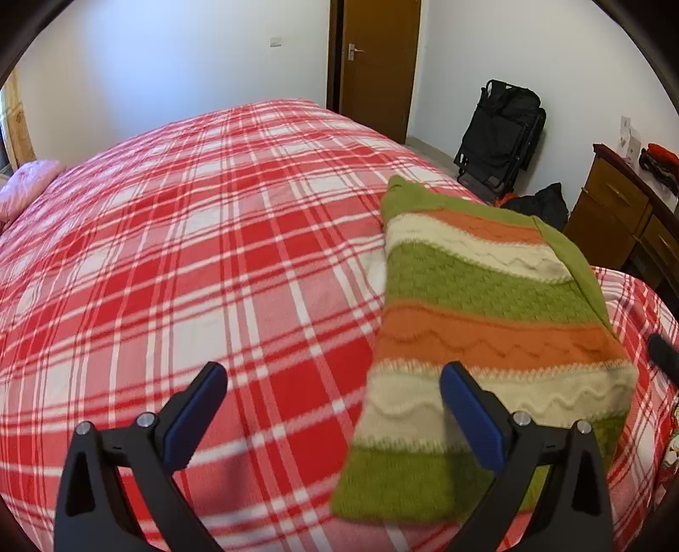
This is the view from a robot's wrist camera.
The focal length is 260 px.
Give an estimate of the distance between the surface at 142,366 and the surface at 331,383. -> 13.4 cm
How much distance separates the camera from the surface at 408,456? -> 9.3 cm
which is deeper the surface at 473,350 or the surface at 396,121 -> The surface at 396,121
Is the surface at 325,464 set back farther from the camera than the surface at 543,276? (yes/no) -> No
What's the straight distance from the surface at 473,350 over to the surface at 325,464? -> 9.8 cm
